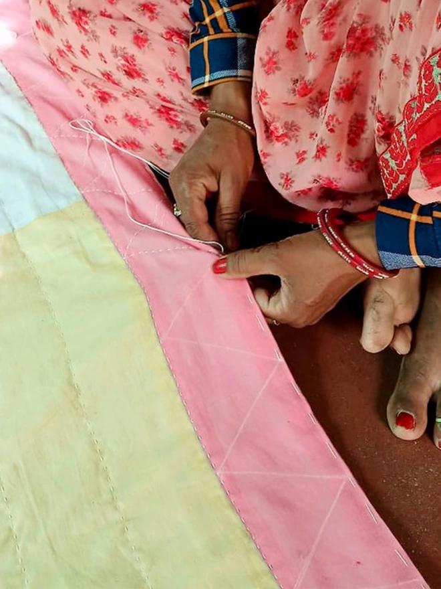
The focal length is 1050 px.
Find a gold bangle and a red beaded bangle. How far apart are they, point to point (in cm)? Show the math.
Gold bangle: at (227, 120), depth ≈ 98.2 cm
Red beaded bangle: at (347, 249), depth ≈ 90.1 cm
Offset in the image plane ≈ 16.0 cm
Depth offset = 98.2 − 90.1 = 8.1 cm
Straight-line distance = √(offset in the image plane² + depth offset²) = √(16.0² + 8.1²) = 17.9 cm
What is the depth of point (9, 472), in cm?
88.6
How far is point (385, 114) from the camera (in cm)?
84.7
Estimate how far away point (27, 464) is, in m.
0.888
